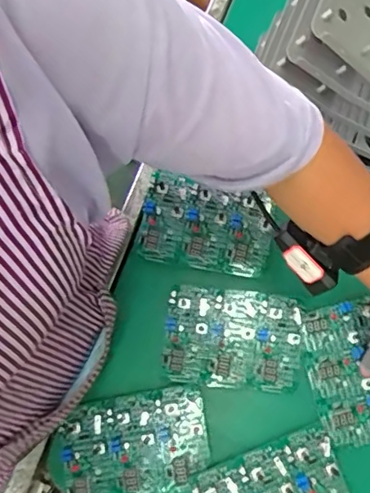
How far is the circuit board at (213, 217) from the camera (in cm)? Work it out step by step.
Endpoints: (141, 209), (271, 242)
Physical size ≈ 15.2 cm
Apparent size = √((271 − 141)² + (242 − 209)²) = 134 px
Focal length ≈ 520 px
Distance = focal length × physical size ÷ apparent size = 520 × 15.2 ÷ 134 = 59.0 cm
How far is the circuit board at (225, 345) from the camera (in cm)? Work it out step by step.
Endpoints: (164, 338), (303, 338)
Physical size ≈ 15.0 cm
Apparent size = 303 − 164 = 139 px
Distance = focal length × physical size ÷ apparent size = 520 × 15.0 ÷ 139 = 56.1 cm
